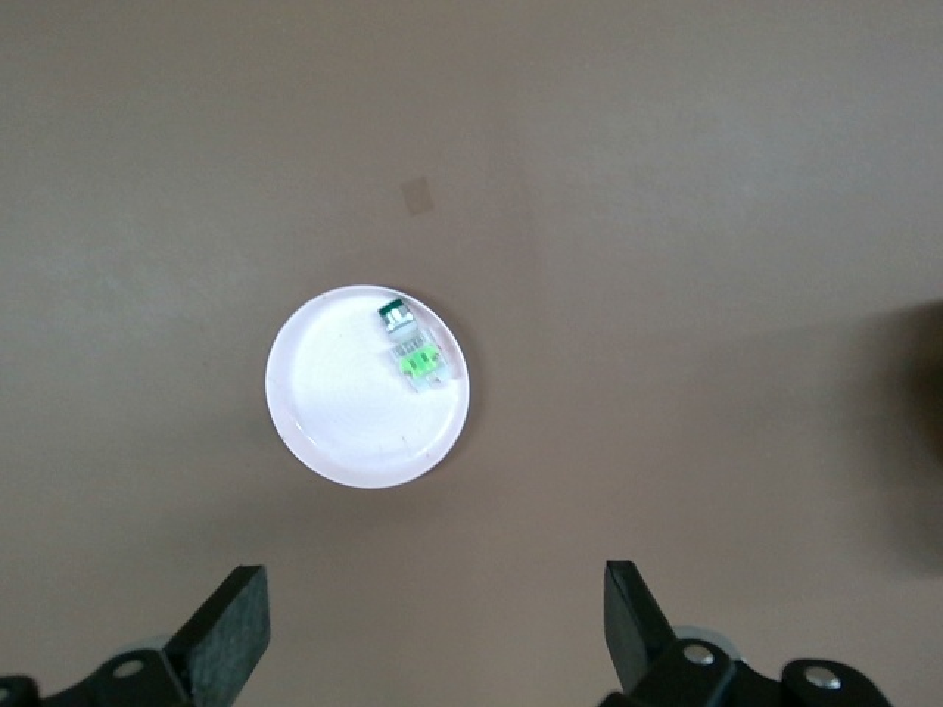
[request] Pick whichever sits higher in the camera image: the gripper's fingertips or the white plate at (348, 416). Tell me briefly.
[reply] In the camera image, the white plate at (348, 416) appears higher than the gripper's fingertips.
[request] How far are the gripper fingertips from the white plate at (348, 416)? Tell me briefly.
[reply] 0.386 m in a straight line.
